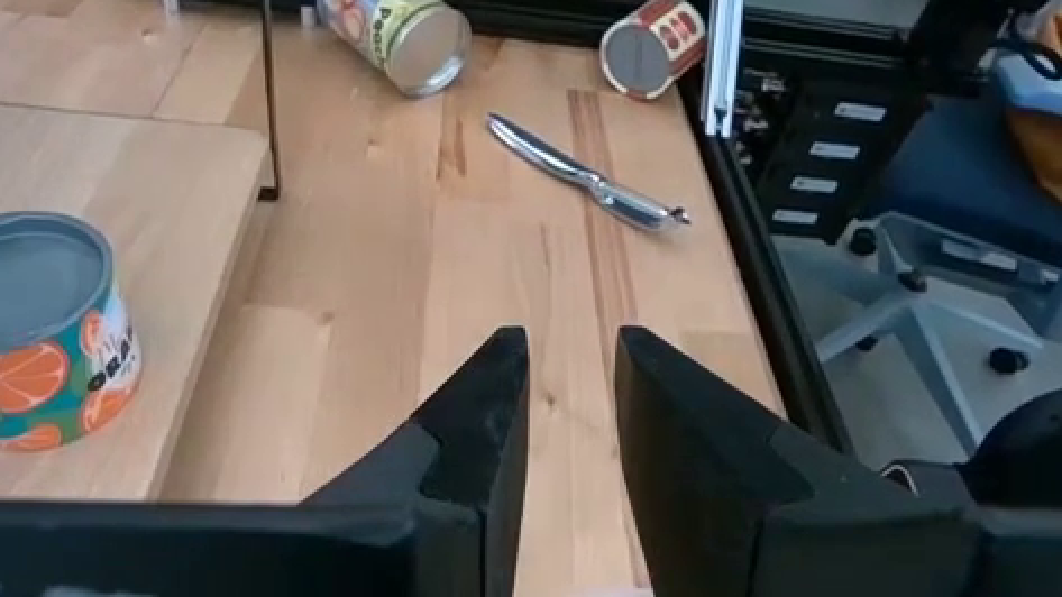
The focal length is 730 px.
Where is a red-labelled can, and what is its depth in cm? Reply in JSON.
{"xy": [656, 41], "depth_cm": 53.7}
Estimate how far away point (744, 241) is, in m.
0.47
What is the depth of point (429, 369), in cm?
36.2
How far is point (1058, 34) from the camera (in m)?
1.14
